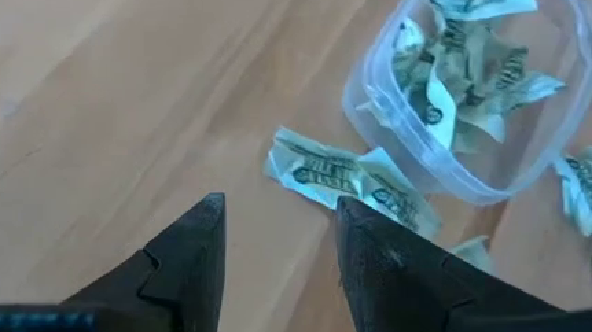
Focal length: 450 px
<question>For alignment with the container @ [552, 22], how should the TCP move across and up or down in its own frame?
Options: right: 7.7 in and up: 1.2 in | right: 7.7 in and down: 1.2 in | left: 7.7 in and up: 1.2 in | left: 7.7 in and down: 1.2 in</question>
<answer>right: 7.7 in and up: 1.2 in</answer>
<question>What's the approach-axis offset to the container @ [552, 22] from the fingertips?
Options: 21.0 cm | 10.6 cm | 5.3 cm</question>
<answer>21.0 cm</answer>
